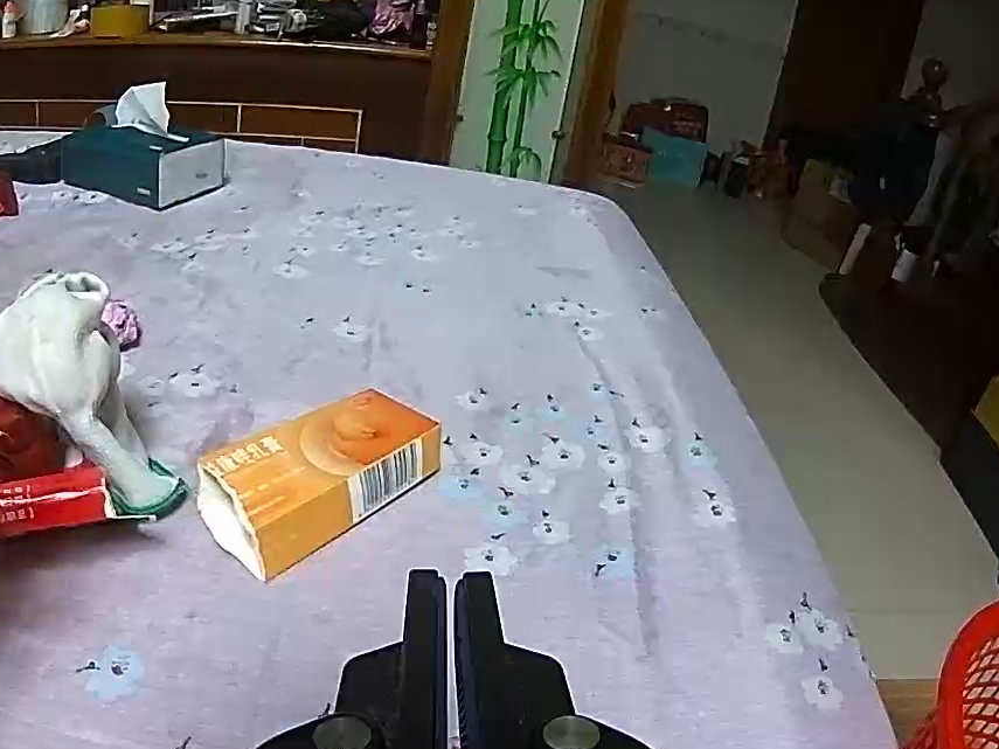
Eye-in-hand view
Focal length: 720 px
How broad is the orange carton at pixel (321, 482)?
5.6 cm
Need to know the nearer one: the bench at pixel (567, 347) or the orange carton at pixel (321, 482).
the orange carton
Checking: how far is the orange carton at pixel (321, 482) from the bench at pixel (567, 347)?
22.7 cm
